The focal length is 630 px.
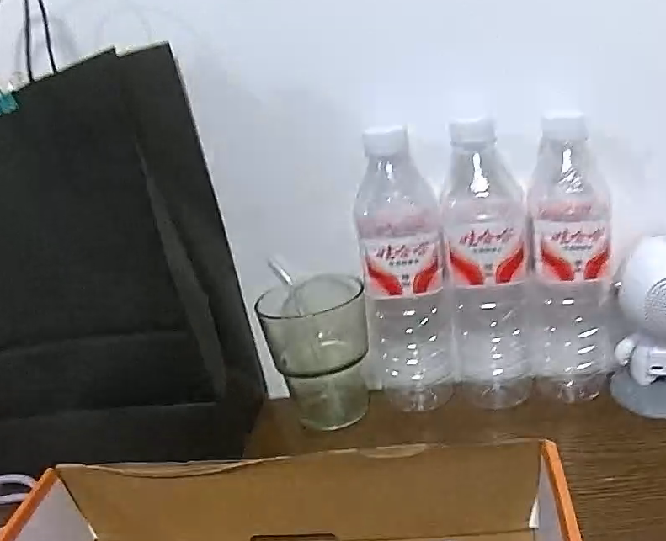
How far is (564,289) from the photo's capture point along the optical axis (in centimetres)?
44.3

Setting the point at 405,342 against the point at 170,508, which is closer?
the point at 170,508

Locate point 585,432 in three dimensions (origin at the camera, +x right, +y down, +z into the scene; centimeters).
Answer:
(19.3, 11.6, 43.8)

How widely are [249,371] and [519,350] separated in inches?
8.90

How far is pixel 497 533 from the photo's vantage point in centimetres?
34.9

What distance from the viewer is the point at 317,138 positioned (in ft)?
1.610

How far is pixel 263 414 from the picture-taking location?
543 mm

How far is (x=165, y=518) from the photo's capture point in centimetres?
38.7

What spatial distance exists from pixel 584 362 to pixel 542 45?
0.251 metres

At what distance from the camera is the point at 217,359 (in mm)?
468

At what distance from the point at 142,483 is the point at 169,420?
0.088m

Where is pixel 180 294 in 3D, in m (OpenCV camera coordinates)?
(-0.105, 0.014, 0.425)

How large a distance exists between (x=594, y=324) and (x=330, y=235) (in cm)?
22.2

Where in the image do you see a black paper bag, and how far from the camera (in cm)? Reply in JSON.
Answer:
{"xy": [71, 261], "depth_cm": 43.5}

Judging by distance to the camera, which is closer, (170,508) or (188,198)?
(170,508)

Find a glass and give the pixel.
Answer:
(320, 353)

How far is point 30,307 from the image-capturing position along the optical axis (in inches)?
17.84

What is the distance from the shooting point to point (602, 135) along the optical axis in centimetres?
44.9

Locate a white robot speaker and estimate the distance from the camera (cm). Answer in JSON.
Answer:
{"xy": [665, 328], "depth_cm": 42.2}

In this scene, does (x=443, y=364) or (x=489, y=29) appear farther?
(x=443, y=364)
